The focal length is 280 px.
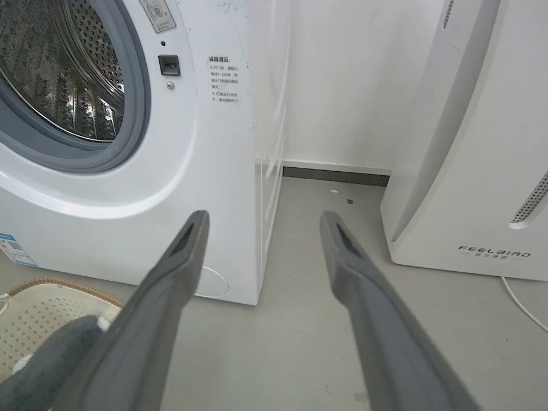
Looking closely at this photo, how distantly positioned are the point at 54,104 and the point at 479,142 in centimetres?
73.5

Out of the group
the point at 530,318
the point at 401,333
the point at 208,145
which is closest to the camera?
the point at 401,333

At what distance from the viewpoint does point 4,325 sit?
1.436 feet

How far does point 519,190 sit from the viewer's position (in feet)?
1.626

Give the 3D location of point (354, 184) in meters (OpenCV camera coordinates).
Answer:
(0.273, -0.074, 0.972)

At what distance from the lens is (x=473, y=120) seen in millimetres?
433

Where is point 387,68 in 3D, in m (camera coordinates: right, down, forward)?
(0.287, -0.349, 0.719)

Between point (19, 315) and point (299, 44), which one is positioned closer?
point (19, 315)

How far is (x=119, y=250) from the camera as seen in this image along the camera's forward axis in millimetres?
523

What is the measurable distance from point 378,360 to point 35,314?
64.4cm

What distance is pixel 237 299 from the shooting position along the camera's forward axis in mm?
577

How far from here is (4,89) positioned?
43.2cm

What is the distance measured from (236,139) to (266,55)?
11.7 centimetres

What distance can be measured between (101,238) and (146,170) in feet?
0.656

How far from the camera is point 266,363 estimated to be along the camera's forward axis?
1.720 ft

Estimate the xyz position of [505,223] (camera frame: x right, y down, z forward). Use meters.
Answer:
(0.445, 0.035, 0.551)

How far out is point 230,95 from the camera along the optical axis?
0.987 ft

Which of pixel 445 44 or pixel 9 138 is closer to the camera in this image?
pixel 9 138

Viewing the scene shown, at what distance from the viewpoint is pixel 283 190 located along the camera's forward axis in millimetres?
950

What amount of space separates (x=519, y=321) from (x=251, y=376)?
0.571 meters

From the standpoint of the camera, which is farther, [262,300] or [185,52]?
[262,300]

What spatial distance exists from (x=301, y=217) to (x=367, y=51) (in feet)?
1.536

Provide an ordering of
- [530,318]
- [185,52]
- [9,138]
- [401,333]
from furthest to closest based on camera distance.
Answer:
[530,318] → [9,138] → [185,52] → [401,333]
